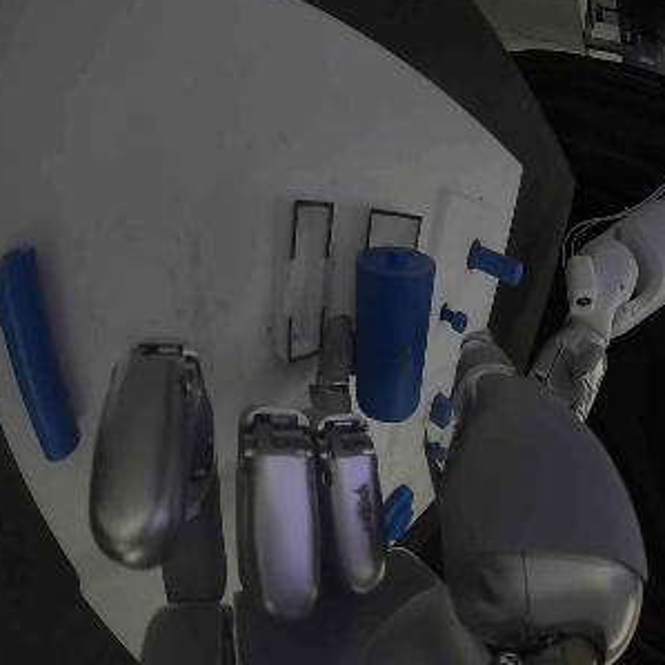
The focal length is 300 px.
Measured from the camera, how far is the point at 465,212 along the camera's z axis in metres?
0.205

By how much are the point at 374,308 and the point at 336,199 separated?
5.1 centimetres

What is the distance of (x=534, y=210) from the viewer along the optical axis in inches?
12.87

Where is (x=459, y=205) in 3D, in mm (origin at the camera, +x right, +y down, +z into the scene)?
(88, -75, 197)

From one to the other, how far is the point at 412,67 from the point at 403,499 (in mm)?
293

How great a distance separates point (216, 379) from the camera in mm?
127

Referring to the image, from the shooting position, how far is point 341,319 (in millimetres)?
138

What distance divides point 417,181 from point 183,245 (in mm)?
132

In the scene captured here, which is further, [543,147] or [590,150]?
[590,150]

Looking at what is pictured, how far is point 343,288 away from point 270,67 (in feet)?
0.270

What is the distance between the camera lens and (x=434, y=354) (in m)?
0.240

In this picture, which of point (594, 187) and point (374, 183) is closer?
point (374, 183)

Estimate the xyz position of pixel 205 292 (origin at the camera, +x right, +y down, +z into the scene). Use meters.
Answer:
(-0.050, -0.013, 0.114)

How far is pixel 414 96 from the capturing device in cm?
15.0

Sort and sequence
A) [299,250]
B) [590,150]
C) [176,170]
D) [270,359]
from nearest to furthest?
[176,170], [299,250], [270,359], [590,150]

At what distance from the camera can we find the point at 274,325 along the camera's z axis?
0.138 metres

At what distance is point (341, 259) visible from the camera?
0.443 feet

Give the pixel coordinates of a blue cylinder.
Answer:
[392, 334]
